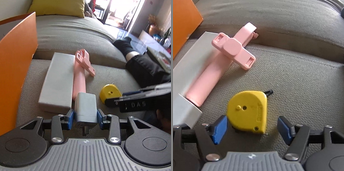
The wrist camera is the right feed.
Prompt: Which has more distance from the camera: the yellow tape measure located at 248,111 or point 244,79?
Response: point 244,79

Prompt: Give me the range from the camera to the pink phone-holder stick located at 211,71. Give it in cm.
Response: approx. 18.2cm

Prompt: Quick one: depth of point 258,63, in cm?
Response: approx. 20.0cm

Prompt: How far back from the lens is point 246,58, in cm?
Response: approx. 19.4cm

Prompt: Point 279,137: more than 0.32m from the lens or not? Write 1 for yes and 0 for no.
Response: 0

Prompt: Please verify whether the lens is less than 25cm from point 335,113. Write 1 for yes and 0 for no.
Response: 1

